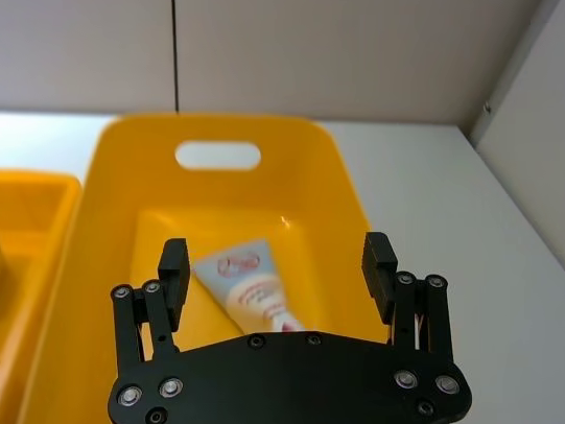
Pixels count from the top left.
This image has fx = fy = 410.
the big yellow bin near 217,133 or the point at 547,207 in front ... the big yellow bin near 217,133
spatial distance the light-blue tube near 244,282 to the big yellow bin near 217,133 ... 0.14 metres
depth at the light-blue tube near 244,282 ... 0.34 metres
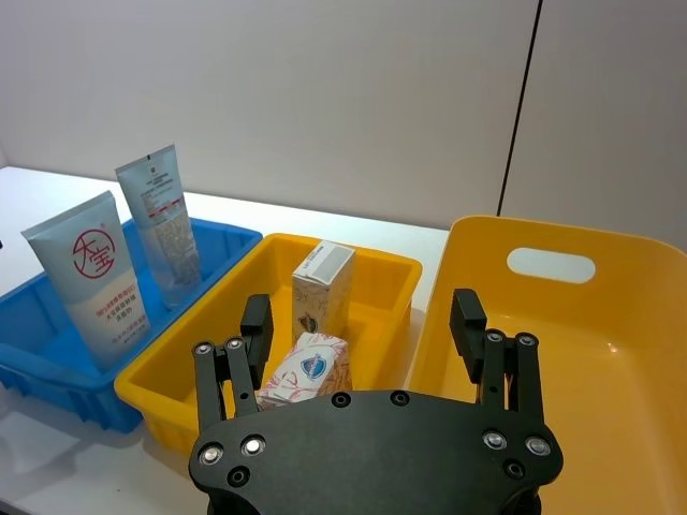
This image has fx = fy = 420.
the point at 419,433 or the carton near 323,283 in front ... the point at 419,433
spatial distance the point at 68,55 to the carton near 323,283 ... 0.63 metres
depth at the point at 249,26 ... 0.55 metres
